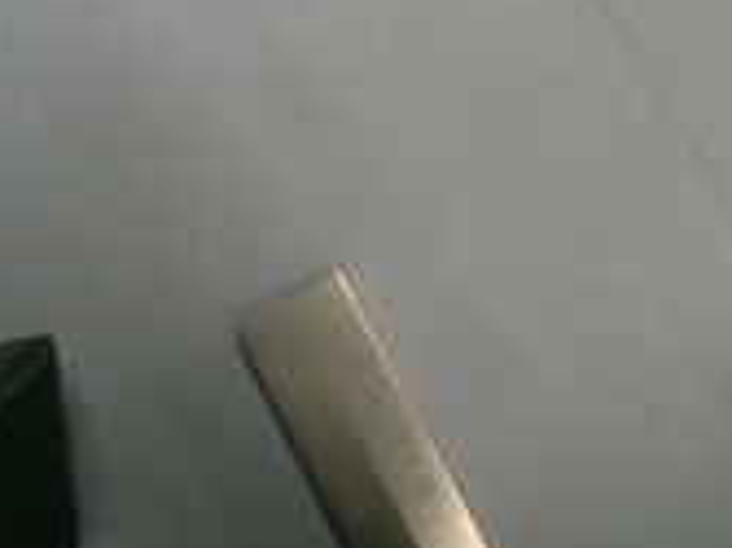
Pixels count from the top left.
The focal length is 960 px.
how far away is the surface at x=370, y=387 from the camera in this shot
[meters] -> 0.098 m
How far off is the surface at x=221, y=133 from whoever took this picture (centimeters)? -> 10.5 cm
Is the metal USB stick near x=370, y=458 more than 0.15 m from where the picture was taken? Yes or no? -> no
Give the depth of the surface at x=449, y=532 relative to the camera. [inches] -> 3.7 in
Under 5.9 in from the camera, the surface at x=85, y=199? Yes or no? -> yes
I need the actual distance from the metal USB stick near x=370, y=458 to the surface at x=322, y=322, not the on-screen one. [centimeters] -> 1.5 cm
